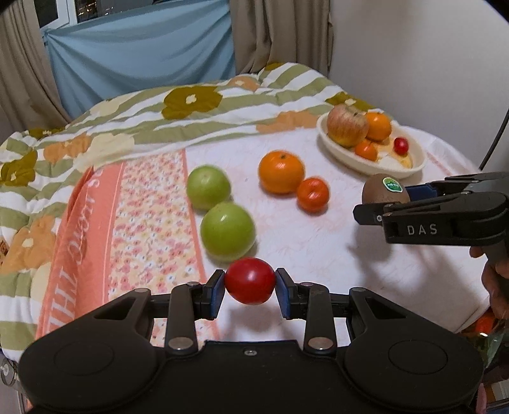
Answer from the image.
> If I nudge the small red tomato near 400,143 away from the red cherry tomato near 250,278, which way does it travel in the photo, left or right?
Right
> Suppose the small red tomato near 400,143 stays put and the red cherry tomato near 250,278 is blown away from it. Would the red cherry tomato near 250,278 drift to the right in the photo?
No
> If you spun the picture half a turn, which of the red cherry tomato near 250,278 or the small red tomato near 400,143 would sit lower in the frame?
The small red tomato
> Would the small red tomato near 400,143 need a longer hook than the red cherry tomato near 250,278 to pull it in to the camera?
Yes
